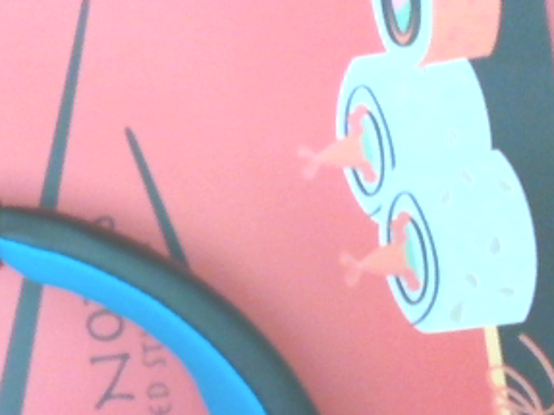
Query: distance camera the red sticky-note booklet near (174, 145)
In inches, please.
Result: Roughly 8.1 inches.
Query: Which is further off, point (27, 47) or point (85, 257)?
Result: Point (27, 47) is more distant.
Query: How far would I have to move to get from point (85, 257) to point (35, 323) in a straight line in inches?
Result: Looks like 1.2 inches.
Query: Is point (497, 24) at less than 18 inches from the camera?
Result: yes
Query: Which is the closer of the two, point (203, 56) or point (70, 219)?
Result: It looks like point (70, 219) is nearer.
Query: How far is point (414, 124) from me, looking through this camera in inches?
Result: The camera is 8.3 inches from point (414, 124).
